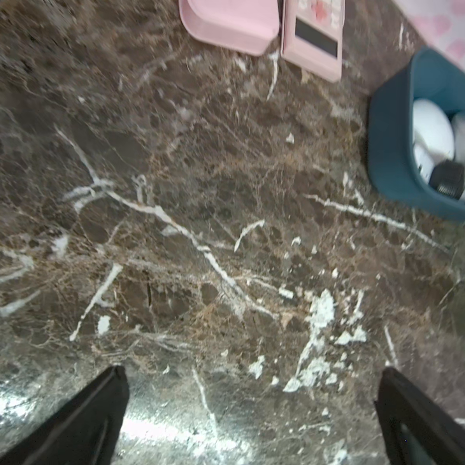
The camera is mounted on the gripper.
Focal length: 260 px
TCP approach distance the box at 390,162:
23 centimeters
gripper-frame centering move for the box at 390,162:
right by 16 centimeters, then up by 2 centimeters
